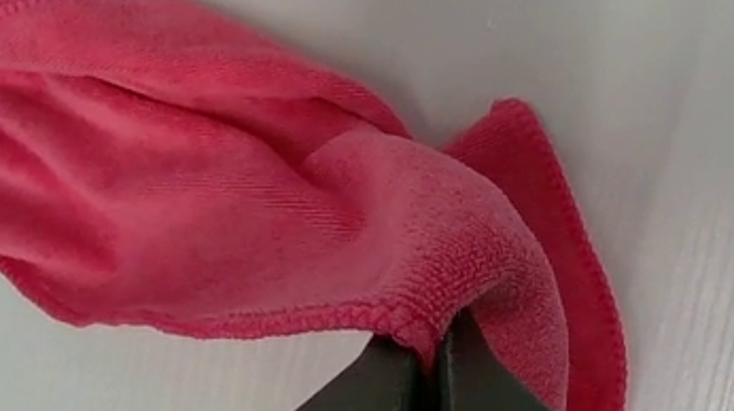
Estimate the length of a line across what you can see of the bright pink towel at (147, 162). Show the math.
Physical size ≈ 12.4 cm
Opposite edges: (71, 321), (220, 14)
Apparent size = √((220 − 71)² + (321 − 14)²) = 341 px
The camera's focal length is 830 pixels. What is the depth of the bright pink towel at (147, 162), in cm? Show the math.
Distance = focal length × physical size ÷ apparent size = 830 × 12.4 ÷ 341 = 30.2 cm
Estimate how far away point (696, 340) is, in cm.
26.0
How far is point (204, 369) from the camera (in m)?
0.300
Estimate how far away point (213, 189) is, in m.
0.284
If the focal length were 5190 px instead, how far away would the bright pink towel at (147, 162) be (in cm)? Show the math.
Distance = focal length × physical size ÷ apparent size = 5190 × 12.4 ÷ 341 = 188.7 cm
